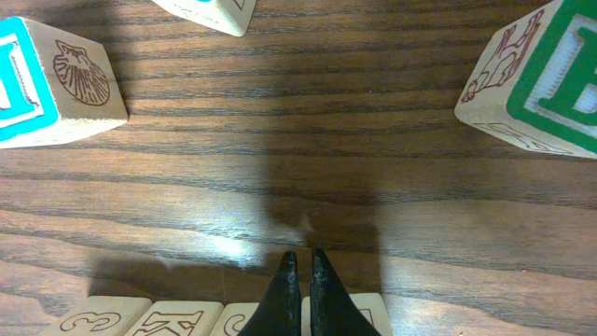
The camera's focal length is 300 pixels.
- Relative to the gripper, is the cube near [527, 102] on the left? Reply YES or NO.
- NO
